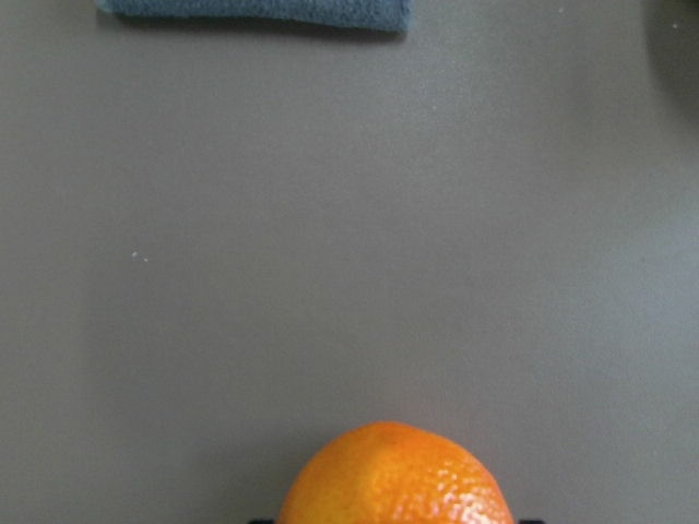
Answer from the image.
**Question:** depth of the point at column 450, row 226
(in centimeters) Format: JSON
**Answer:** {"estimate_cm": 19.4}

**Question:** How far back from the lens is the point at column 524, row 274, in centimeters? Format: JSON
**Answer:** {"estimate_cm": 19.2}

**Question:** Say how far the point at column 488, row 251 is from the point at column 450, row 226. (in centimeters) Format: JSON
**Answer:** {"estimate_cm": 1.7}

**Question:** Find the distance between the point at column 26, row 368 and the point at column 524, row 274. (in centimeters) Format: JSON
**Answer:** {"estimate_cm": 19.0}

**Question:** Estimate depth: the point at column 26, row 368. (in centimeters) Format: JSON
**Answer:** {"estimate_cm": 18.7}

